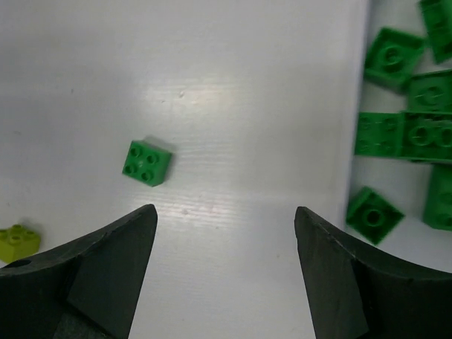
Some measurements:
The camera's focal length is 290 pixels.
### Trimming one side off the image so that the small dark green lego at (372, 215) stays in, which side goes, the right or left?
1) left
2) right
1)

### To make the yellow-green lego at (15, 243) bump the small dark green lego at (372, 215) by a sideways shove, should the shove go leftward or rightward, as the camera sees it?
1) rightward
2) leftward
1)

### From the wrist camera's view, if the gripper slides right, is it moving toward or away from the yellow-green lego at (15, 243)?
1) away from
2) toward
1)

